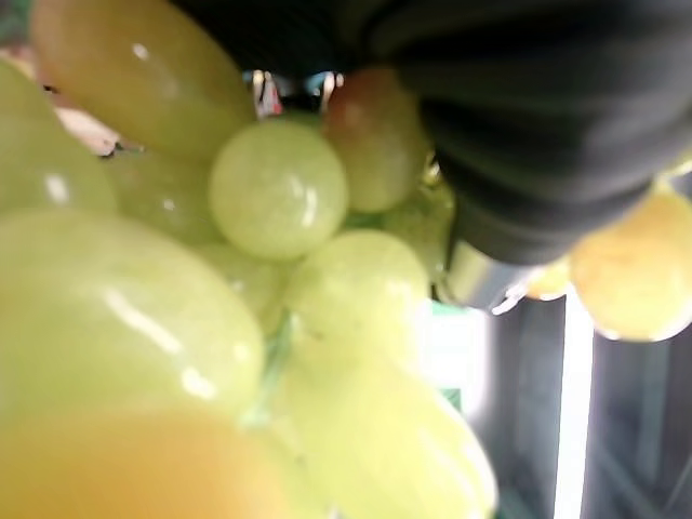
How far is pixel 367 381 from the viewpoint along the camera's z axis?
0.202ft

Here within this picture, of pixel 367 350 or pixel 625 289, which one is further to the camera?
pixel 625 289

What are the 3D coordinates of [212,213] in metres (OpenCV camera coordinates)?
(-0.028, -0.013, 0.068)

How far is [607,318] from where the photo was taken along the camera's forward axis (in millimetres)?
114

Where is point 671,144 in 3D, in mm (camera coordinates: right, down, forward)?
(47, -20, 50)

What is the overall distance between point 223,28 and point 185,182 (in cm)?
2.8

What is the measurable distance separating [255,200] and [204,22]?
32 mm

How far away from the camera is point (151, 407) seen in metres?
0.049

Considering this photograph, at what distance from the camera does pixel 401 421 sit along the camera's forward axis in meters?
0.060

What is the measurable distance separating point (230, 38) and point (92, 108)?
0.028m

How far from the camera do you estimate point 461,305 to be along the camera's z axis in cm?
9.6

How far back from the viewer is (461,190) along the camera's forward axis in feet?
0.202

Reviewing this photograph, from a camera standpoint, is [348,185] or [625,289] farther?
[625,289]

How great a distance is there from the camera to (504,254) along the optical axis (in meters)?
0.069

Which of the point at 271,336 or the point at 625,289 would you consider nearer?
the point at 271,336

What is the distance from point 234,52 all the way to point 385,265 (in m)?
0.049

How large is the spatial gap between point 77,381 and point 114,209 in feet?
0.103

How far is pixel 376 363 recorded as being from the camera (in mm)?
64

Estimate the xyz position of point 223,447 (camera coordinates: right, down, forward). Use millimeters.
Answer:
(-19, 25, 50)

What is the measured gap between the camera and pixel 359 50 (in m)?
0.058

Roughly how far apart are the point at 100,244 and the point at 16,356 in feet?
0.060
